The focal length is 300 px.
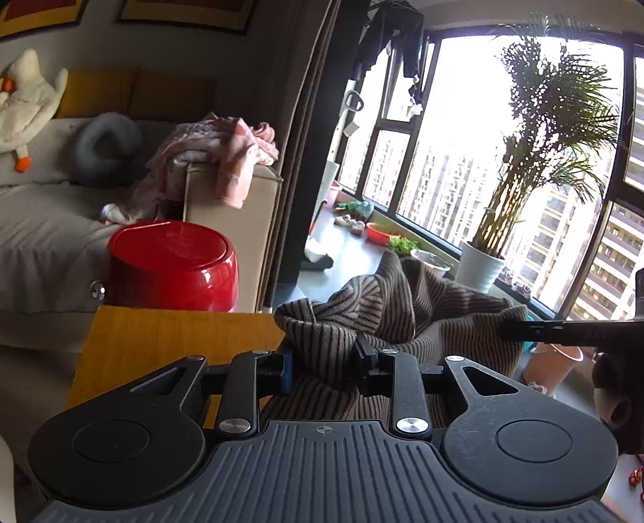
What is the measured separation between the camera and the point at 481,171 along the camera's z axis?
217.8cm

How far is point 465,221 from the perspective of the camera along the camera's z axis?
7.809 ft

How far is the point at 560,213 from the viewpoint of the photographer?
1573 mm

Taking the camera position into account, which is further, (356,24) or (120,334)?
(356,24)

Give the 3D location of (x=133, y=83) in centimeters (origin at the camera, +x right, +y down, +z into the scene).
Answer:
(-87.2, -83.8, 99.3)

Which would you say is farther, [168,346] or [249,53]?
[249,53]

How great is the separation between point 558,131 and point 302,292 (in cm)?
187.3

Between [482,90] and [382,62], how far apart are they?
1515 mm

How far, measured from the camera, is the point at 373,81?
3.301 meters

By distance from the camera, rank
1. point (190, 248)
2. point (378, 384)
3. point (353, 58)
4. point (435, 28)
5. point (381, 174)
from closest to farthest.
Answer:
1. point (378, 384)
2. point (190, 248)
3. point (353, 58)
4. point (435, 28)
5. point (381, 174)

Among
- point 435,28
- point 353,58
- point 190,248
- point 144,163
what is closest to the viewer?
point 190,248

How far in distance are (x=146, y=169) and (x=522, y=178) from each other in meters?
2.061

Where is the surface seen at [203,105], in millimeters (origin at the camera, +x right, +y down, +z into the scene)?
(-568, -770, 1218)

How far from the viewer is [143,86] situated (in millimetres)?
1025

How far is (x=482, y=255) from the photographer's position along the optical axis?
1676mm

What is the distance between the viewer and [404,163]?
2937 millimetres

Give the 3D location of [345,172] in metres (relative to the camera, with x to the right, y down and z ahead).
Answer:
(0.311, -1.287, 4.016)

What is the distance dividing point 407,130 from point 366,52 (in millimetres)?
957

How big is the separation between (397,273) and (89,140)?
125.0 cm

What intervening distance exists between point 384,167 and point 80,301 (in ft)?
10.674

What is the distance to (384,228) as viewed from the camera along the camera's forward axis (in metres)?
2.947

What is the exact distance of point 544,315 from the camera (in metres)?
1.606

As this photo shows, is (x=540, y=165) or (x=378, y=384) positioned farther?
(x=540, y=165)
